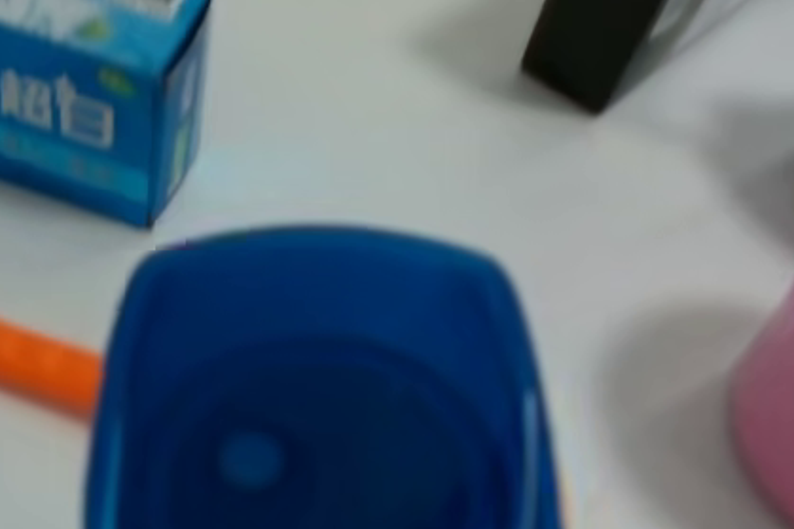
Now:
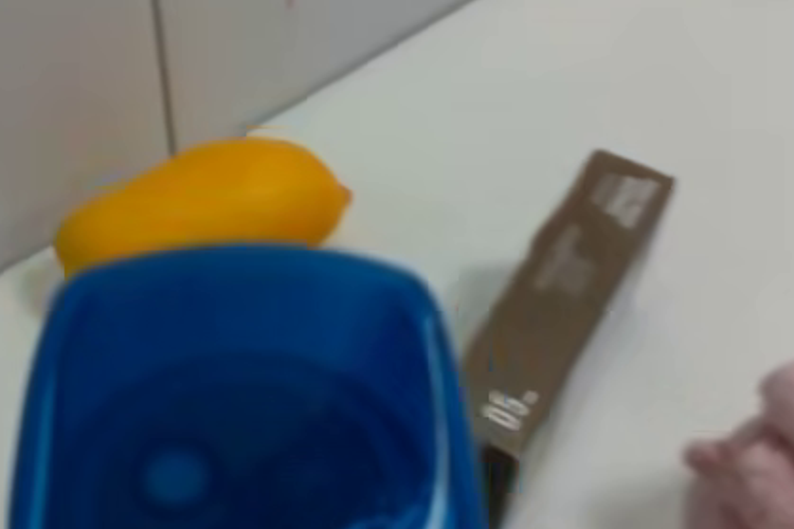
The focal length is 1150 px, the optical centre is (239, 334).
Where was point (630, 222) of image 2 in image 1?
out of view
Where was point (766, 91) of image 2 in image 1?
out of view
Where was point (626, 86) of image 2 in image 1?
out of view
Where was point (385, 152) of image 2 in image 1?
out of view
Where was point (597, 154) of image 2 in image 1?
out of view
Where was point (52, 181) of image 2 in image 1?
out of view
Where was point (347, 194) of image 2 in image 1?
out of view
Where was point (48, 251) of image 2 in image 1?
out of view
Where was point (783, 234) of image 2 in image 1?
out of view
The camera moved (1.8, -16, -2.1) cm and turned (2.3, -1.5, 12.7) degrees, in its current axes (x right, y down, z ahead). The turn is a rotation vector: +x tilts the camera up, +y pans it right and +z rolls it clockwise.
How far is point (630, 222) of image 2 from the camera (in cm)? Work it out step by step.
Same point in image 1: out of view, so can't triangulate
Depth by eye ~ 40.6 cm
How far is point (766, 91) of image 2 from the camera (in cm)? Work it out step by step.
Same point in image 1: out of view, so can't triangulate
Depth by eye ~ 58.6 cm
